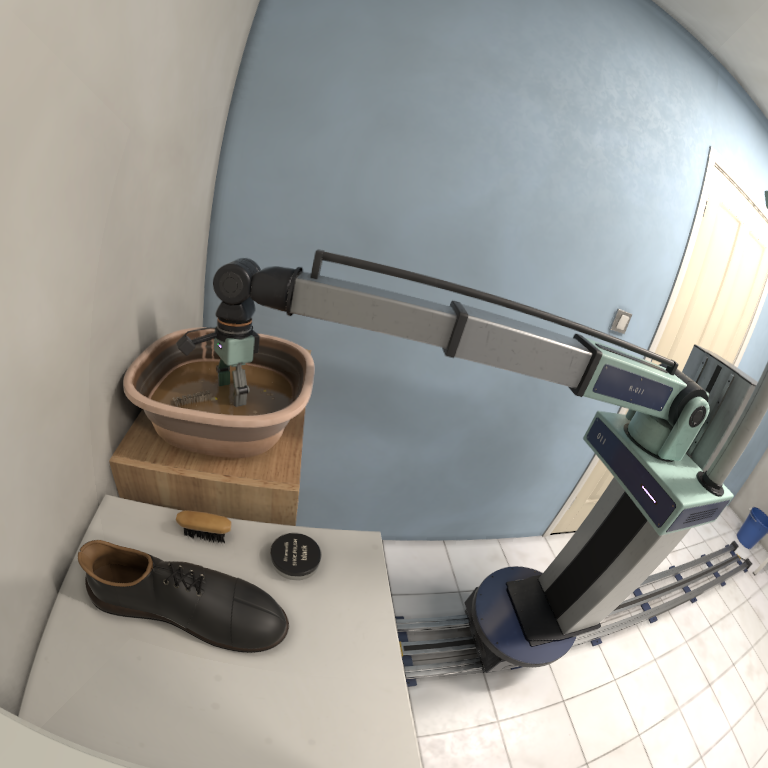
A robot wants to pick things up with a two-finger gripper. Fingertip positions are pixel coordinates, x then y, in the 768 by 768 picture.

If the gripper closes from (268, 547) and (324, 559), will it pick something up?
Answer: Yes

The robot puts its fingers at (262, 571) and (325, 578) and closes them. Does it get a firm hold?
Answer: No

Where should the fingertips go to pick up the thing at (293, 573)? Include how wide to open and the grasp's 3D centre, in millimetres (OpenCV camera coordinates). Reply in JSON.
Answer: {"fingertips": [[265, 555], [325, 562]], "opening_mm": 90, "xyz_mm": [-130, 258, 500]}

